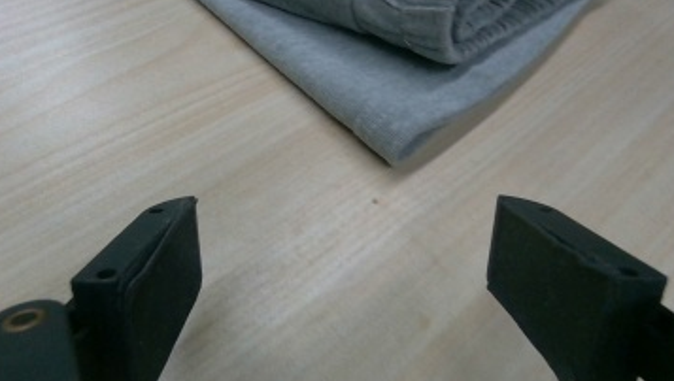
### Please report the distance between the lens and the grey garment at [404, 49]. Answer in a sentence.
The grey garment at [404, 49] sits 0.180 metres from the camera.

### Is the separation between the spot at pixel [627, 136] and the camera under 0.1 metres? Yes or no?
No

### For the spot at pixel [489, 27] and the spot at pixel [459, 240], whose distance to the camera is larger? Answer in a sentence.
Measured from the camera, the farther of the spot at pixel [489, 27] and the spot at pixel [459, 240] is the spot at pixel [489, 27].

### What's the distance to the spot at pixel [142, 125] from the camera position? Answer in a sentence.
The estimated depth of the spot at pixel [142, 125] from the camera is 0.145 metres.

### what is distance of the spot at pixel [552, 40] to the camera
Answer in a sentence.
The camera is separated from the spot at pixel [552, 40] by 0.199 metres.

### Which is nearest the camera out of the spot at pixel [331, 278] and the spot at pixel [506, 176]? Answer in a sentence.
For the spot at pixel [331, 278] versus the spot at pixel [506, 176], closer to the camera is the spot at pixel [331, 278].

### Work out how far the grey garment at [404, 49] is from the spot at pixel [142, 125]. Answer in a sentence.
The spot at pixel [142, 125] lies at a distance from the grey garment at [404, 49] of about 0.113 metres.

